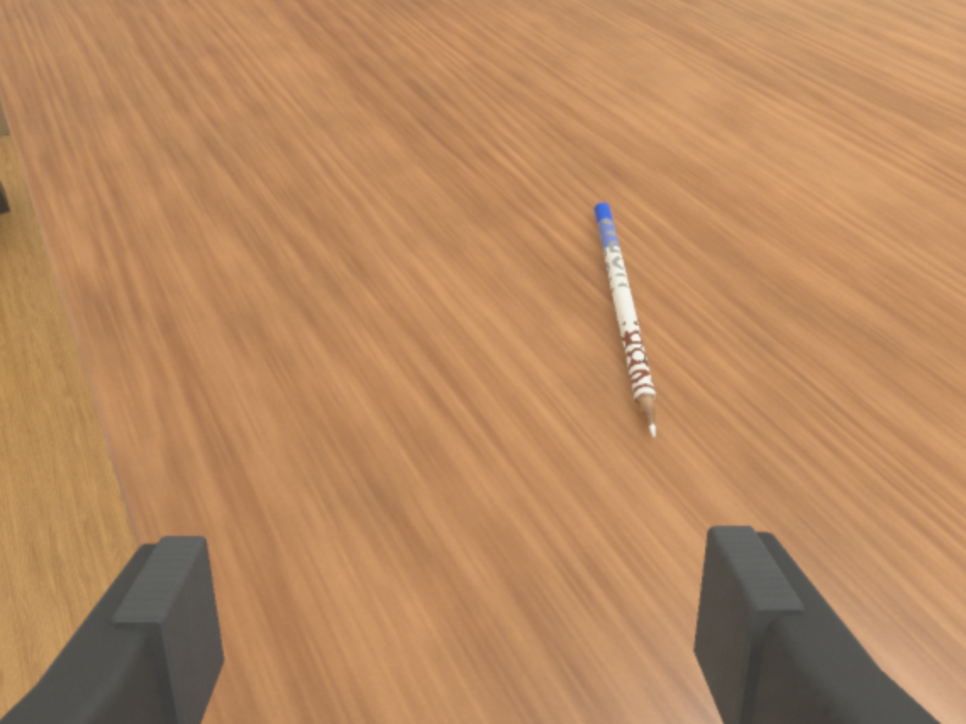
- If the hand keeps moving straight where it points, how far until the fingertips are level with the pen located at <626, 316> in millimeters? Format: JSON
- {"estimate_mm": 194}
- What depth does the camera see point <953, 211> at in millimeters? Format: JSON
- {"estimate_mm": 372}
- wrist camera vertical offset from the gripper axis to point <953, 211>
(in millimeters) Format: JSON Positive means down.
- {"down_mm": -7}
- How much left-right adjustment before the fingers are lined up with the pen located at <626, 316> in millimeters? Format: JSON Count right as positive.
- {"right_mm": 71}
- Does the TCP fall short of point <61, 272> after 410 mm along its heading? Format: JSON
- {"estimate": false}
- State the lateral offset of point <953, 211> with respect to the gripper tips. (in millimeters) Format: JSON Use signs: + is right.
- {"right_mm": 251}
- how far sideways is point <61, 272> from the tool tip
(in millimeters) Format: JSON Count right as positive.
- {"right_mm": -175}
